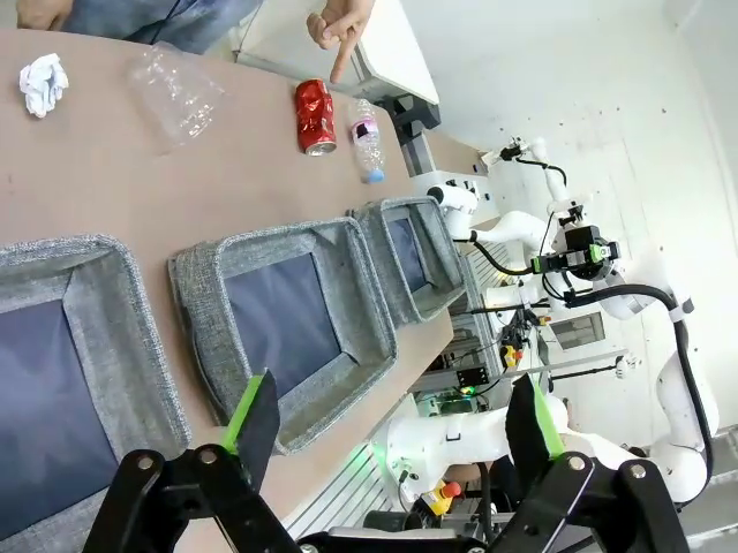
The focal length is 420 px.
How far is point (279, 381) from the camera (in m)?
0.490
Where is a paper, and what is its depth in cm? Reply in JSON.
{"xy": [44, 80], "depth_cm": 25.6}
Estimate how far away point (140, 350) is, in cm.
28.6
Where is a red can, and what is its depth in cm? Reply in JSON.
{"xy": [316, 129], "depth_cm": 62.9}
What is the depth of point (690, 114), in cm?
256.0
